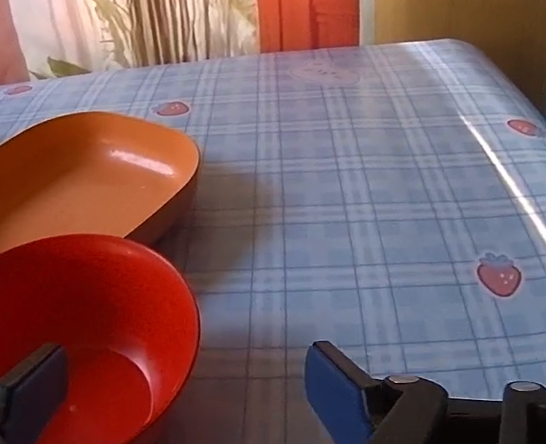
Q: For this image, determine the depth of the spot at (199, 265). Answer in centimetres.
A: 28.9
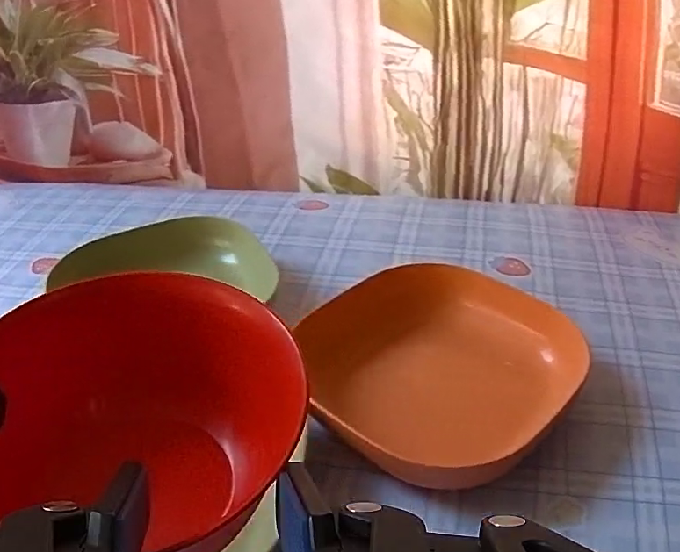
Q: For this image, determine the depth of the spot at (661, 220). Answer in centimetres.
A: 53.3
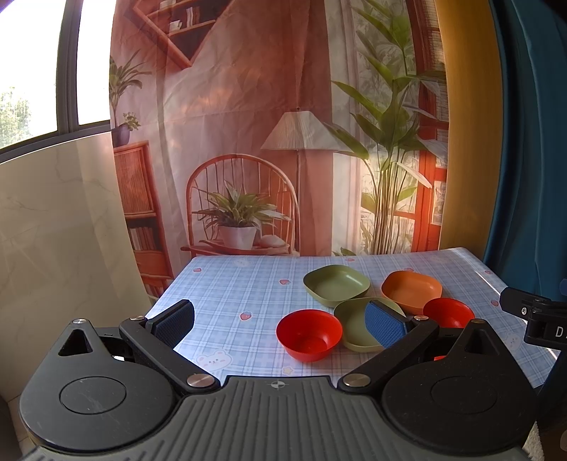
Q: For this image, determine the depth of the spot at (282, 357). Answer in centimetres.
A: 45.1
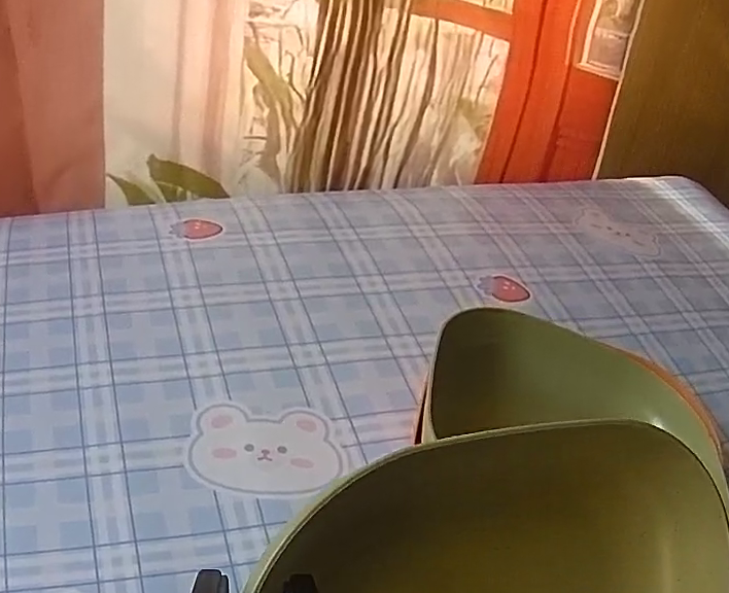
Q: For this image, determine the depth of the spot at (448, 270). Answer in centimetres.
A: 45.5
